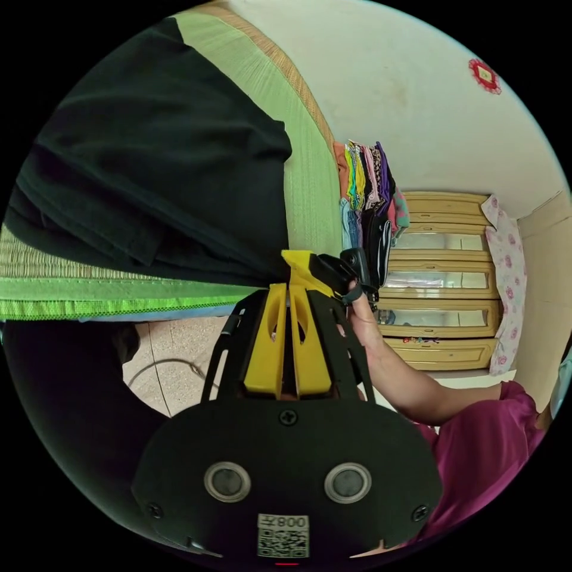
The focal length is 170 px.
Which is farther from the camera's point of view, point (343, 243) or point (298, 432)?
point (343, 243)

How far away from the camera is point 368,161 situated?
3.647ft

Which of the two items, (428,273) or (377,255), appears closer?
(377,255)

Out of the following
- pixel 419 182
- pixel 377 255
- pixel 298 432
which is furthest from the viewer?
pixel 419 182

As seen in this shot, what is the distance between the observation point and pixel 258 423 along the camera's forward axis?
0.046 m

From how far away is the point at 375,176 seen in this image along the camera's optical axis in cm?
113.0

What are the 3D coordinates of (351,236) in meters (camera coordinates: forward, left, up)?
(1.186, -0.478, 0.426)

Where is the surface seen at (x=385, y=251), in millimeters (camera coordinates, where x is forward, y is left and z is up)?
(1122, -729, 305)

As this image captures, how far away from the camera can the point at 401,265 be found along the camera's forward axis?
90.24 inches

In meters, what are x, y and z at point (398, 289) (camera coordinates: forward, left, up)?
(2.376, -1.777, 0.038)

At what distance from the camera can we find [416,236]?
211.5cm

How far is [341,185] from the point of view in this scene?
1265 mm

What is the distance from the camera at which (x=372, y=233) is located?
1.113 meters

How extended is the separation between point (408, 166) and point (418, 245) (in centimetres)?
121.7

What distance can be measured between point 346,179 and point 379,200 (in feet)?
1.118

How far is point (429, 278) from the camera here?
6.818 feet

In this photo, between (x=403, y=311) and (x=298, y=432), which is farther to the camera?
(x=403, y=311)

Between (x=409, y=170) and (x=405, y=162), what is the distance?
200 mm

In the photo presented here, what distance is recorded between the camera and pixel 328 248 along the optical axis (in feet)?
2.991

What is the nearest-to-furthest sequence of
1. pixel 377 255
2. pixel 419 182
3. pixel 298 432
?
pixel 298 432 → pixel 377 255 → pixel 419 182

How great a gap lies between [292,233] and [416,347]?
280.1 centimetres

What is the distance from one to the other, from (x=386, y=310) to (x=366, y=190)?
6.570ft

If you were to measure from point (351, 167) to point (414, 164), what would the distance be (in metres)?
1.199
